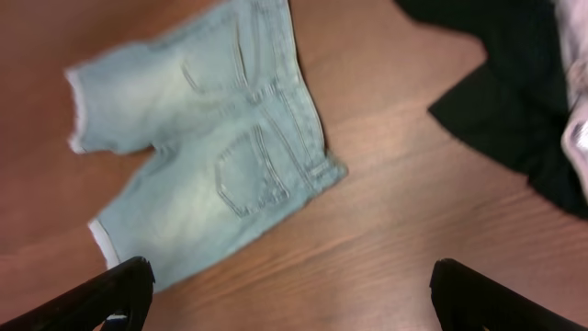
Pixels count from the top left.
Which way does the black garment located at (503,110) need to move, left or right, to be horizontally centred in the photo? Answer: Left.
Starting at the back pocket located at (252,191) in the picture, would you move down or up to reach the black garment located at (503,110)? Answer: Up.
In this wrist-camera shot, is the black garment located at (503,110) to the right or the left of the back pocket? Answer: Right.
